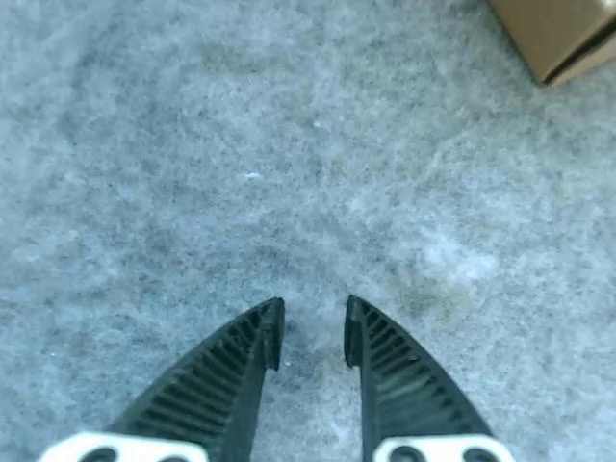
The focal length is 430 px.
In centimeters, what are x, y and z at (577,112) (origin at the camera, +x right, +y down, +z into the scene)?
(8.6, -4.0, 14.6)

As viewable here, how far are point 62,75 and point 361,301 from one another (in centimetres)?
12.6

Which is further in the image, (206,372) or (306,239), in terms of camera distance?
(306,239)

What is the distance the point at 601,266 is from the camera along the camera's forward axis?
14.2 centimetres

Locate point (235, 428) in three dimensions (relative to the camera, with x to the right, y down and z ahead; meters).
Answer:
(-0.016, 0.038, 0.084)

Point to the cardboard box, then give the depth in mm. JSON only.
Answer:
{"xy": [558, 33], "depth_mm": 127}

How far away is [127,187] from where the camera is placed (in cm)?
14.3

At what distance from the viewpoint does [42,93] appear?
0.147m

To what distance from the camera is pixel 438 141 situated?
146 millimetres

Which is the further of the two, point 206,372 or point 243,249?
point 243,249

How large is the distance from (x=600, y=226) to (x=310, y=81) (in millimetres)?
108

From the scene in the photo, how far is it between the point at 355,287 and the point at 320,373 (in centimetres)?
2.9

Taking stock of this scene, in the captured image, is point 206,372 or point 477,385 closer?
point 206,372

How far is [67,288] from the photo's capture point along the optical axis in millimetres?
139

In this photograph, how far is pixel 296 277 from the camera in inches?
5.51

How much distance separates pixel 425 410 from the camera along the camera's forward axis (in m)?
0.084

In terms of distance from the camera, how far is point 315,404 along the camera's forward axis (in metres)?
0.135

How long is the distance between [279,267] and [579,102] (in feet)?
0.376
